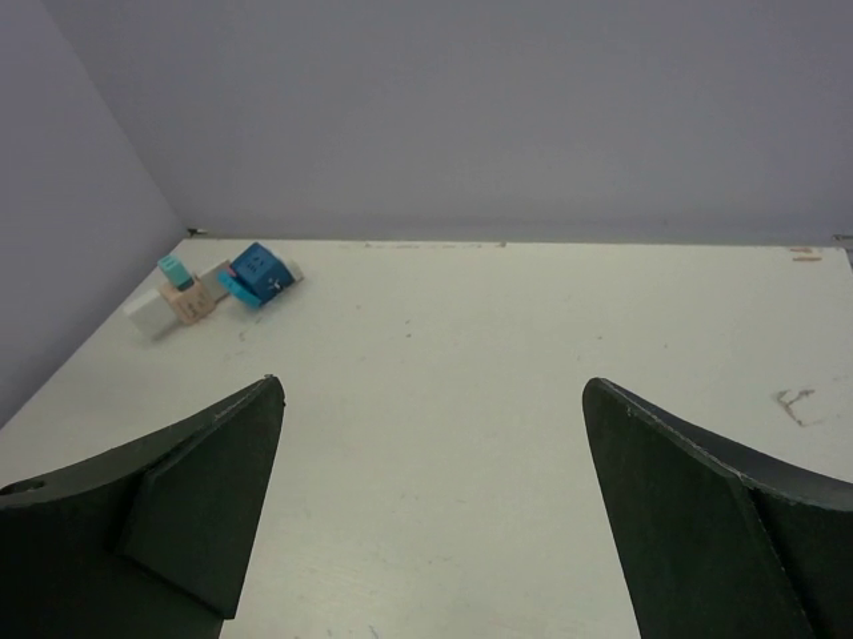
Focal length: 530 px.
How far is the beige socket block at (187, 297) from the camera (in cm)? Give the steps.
True size ≈ 5.6 cm
Opposite edges: (173, 308), (203, 286)
Size in the image = √((203 − 173)² + (308 − 286)²) = 37 px
Distance from the camera = focal length × true size / size in the image = 530 × 5.6 / 37 = 80.2 cm
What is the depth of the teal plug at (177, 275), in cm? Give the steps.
True size ≈ 5.4 cm
Opposite edges: (164, 257), (186, 287)
Size in the image = √((186 − 164)² + (287 − 257)²) = 37 px
Distance from the camera = focal length × true size / size in the image = 530 × 5.4 / 37 = 77.4 cm
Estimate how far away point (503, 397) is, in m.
0.607
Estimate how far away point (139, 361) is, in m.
0.795
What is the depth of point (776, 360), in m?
0.564
